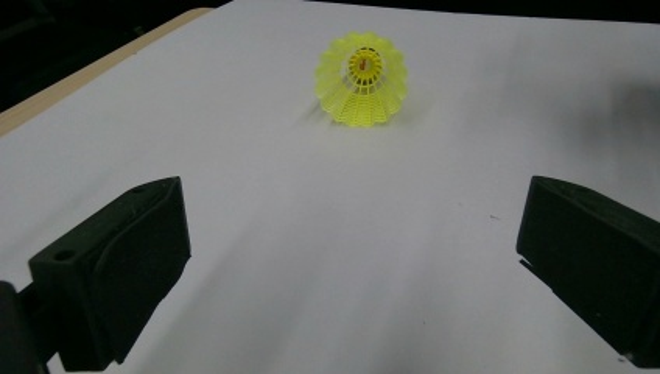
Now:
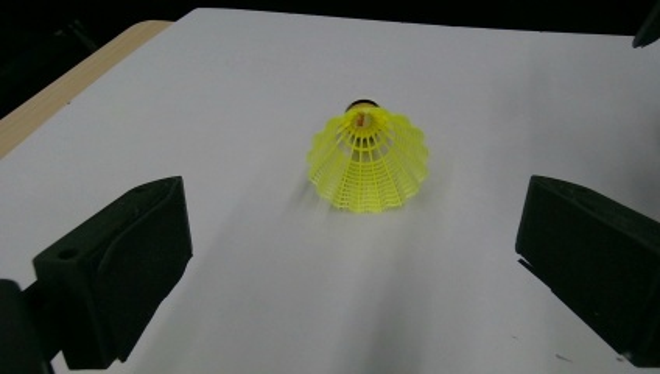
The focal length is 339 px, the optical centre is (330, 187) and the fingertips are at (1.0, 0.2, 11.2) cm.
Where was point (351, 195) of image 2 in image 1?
[348, 114]
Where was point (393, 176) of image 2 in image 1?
[382, 102]
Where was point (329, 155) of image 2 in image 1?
[334, 83]
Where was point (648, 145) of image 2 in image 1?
[606, 97]
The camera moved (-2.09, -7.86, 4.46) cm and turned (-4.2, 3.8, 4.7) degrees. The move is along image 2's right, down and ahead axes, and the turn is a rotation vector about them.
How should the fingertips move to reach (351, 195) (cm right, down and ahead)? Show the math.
Same point in image 1: (348, 114)
Lens distortion: small
Without the rotation = (348, 114) rotated by (4.2, -3.8, -4.7) degrees = (318, 87)
Shift in y = 87 − 195 = -108 px
Pixels from centre = 87 − 187 = -100 px
Depth = (focal length × move down − pixels from centre × move ahead) ÷ shift = (339 × (-7.86) − (-100) × 4.46) ÷ (-108) = (-2664.54 − (-446)) ÷ (-108) = -2218.54 ÷ (-108) = 20.5 cm
Right of the camera = (x − centre x) × depth ÷ focal length = (351 − 330) × 20.5 ÷ 339 = 1.3 cm
Down from the camera = (y − centre y) × depth ÷ focal length = (195 − 187) × 20.5 ÷ 339 = 0.5 cm
From the fingertips = (right, down, depth) − fingertips = (1.3, 0.5, 20.5) − (1.0, 0.2, 11.2) = (0.3, 0.3, 9.3) cm
Between the fingers? no
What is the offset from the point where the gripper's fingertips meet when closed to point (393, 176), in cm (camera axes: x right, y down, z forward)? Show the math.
Same point in image 1: (382, 102)
Lens distortion: small
Without the rotation = (382, 102) rotated by (4.2, -3.8, -4.7) degrees = (352, 73)
Shift in y = 73 − 176 = -103 px
Pixels from centre = 73 − 187 = -114 px
Depth = (focal length × move down − pixels from centre × move ahead) ÷ shift = (339 × (-7.86) − (-114) × 4.46) ÷ (-103) = (-2664.54 − (-508.44)) ÷ (-103) = -2156.1 ÷ (-103) = 20.9 cm
Right of the camera = (x − centre x) × depth ÷ focal length = (393 − 330) × 20.9 ÷ 339 = 3.9 cm
Down from the camera = (y − centre y) × depth ÷ focal length = (176 − 187) × 20.9 ÷ 339 = -0.7 cm
From the fingertips = (right, down, depth) − fingertips = (3.9, -0.7, 20.9) − (1.0, 0.2, 11.2) = (2.9, -0.9, 9.7) cm
Between the fingers? no
